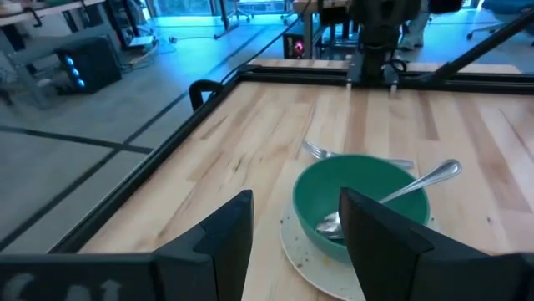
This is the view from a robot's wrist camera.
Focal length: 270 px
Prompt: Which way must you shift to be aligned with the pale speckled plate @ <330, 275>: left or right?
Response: right

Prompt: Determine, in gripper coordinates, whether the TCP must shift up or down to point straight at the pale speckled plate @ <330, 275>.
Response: down

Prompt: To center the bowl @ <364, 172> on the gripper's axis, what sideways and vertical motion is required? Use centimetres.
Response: right by 11.8 centimetres / down by 9.5 centimetres

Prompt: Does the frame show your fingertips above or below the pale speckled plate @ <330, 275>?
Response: above

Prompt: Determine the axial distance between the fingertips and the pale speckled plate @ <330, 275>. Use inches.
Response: 5.7 inches

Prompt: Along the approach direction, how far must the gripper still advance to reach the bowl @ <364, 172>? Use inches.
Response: 9.5 inches

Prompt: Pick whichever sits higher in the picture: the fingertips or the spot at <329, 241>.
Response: the fingertips

